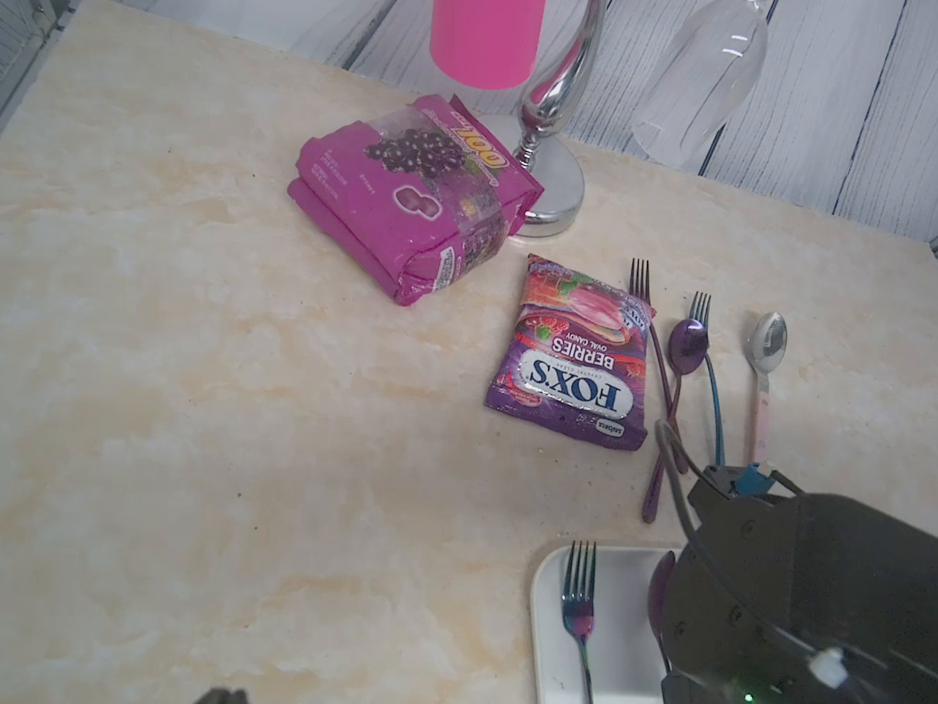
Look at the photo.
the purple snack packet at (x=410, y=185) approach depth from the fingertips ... 327 mm
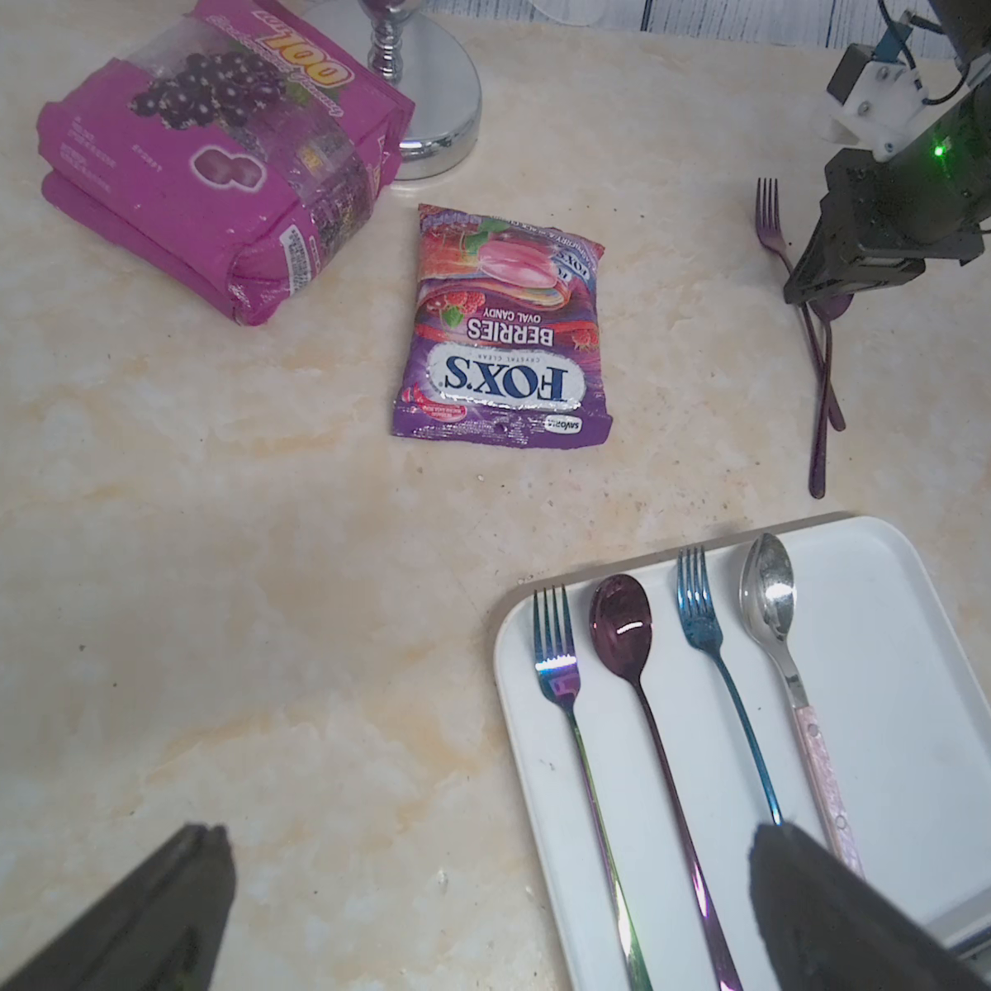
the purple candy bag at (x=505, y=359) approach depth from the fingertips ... 265 mm
